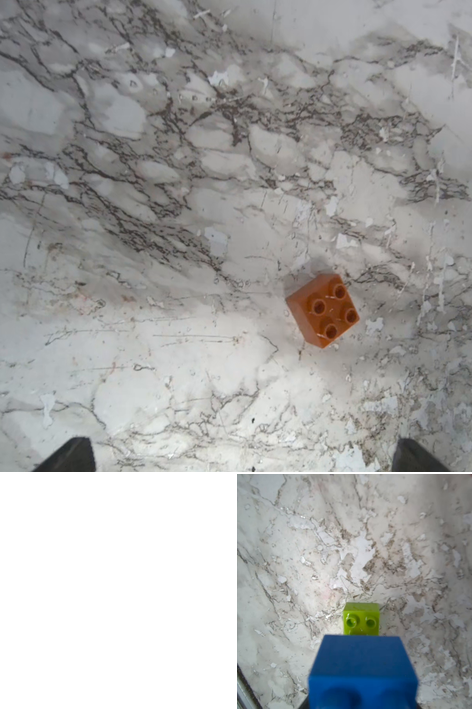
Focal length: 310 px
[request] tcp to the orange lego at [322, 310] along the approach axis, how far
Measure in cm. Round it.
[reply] 9 cm
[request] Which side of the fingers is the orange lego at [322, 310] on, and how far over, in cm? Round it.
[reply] right: 5 cm
